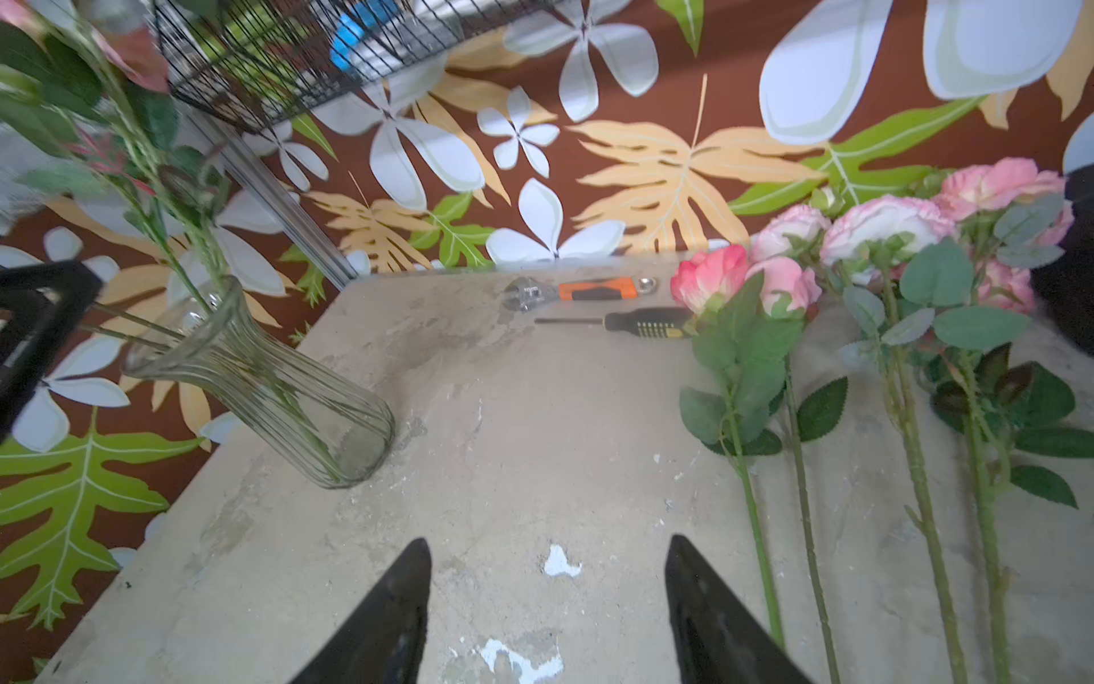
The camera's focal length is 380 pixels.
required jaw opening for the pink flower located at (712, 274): 0.039 m
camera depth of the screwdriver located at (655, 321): 0.379 m
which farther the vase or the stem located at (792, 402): The vase
